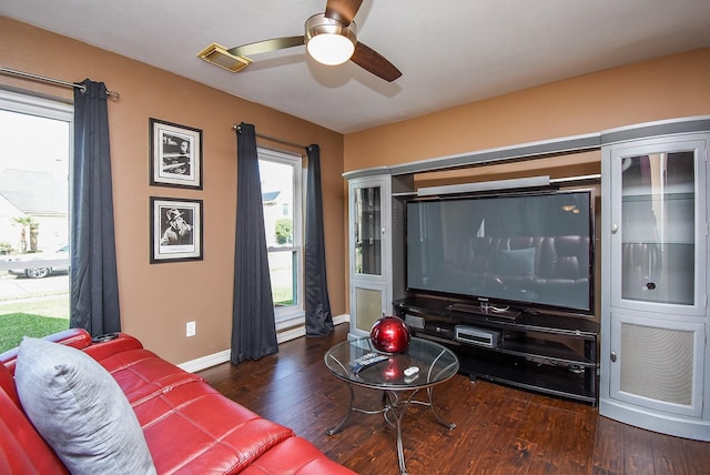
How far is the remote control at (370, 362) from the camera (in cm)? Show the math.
Opposite edges: (352, 370), (387, 355)
Real size parallel to the image plane ~ 23.0 cm
Size in the image = sqrt((387 - 352)**2 + (370 - 355)**2) = 38 px
Focal length ~ 330 px
Depth = focal length * real size / size in the image = 330 * 23.0 / 38 = 199.7 cm
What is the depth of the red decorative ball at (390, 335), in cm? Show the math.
Opposite edges: (369, 334), (410, 334)
Real size parallel to the image plane ~ 25.8 cm
Size in the image = 410 - 369 = 41 px
Depth = focal length * real size / size in the image = 330 * 25.8 / 41 = 207.7 cm
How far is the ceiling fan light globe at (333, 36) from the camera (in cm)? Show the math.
Opposite edges: (324, 13), (324, 65)
Real size parallel to the image plane ~ 23.8 cm
Size in the image = 65 - 13 = 52 px
Depth = focal length * real size / size in the image = 330 * 23.8 / 52 = 151.0 cm
